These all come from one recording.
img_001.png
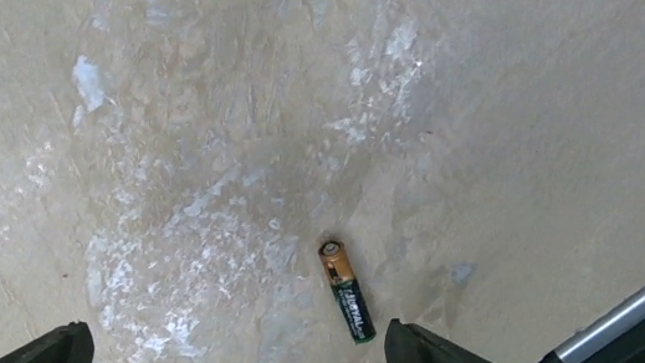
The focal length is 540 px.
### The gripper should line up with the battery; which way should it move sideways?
right

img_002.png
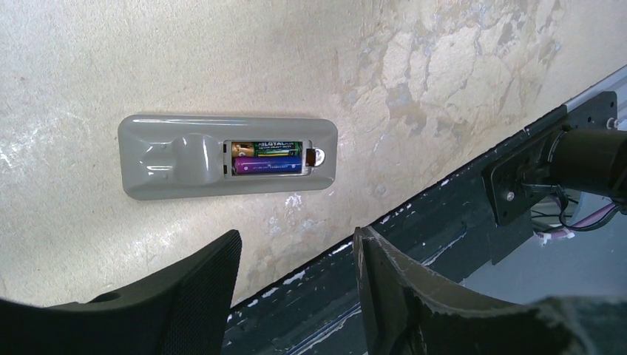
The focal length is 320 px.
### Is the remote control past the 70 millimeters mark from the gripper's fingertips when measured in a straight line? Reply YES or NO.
YES

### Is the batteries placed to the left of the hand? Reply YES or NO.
YES

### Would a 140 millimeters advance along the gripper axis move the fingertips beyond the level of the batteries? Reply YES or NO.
YES

